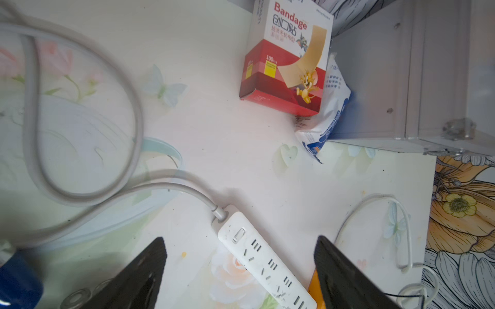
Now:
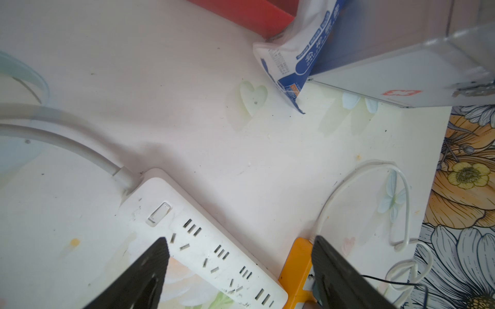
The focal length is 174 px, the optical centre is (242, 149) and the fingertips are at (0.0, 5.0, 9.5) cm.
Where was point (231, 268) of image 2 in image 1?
[278, 277]
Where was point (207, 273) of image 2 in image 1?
[263, 279]
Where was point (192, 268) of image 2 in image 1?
[255, 275]
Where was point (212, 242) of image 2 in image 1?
[267, 256]
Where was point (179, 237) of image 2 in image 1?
[248, 251]
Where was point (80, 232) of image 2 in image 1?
[187, 247]
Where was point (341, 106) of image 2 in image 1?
[347, 155]
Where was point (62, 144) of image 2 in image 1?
[185, 191]
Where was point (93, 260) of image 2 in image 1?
[191, 267]
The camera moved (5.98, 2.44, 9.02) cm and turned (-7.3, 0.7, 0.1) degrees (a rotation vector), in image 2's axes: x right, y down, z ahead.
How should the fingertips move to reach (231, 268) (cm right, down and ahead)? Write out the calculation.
Same point in image 1: (278, 277)
Lens distortion: small
With the camera's turn undone = (278, 277) rotated by (7.3, -0.7, -0.1) degrees = (273, 245)
Disparity in x = 273 − 231 = 42 px
Pixels from centre = 273 − 242 = 31 px
Depth = (focal length × move right − pixels from centre × move ahead) ÷ disparity = (174 × 5.98 − 31 × 9.02) ÷ 42 = (1040.52 − 279.62) ÷ 42 = 760.9 ÷ 42 = 18.1 cm
Right of the camera ≈ -1.1 cm
Down from the camera ≈ 11.7 cm
From the fingertips = (right, down, depth) − fingertips = (-1.1, 11.7, 18.1) − (0.0, 5.0, 9.5) = (-1.1, 6.7, 8.6) cm
Would the fingertips close on that exact spot? no
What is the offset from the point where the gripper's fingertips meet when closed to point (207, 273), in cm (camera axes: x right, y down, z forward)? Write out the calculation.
Same point in image 1: (263, 279)
Lens distortion: small
With the camera's turn undone = (263, 279) rotated by (7.3, -0.7, -0.1) degrees = (259, 247)
Disparity in x = 259 − 207 = 52 px
Pixels from centre = 259 − 242 = 17 px
Depth = (focal length × move right − pixels from centre × move ahead) ÷ disparity = (174 × 5.98 − 17 × 9.02) ÷ 52 = (1040.52 − 153.34) ÷ 52 = 887.18 ÷ 52 = 17.1 cm
Right of the camera ≈ -3.5 cm
Down from the camera ≈ 11.4 cm
From the fingertips = (right, down, depth) − fingertips = (-3.5, 11.4, 17.1) − (0.0, 5.0, 9.5) = (-3.5, 6.4, 7.6) cm
Would the fingertips close on that exact spot? no
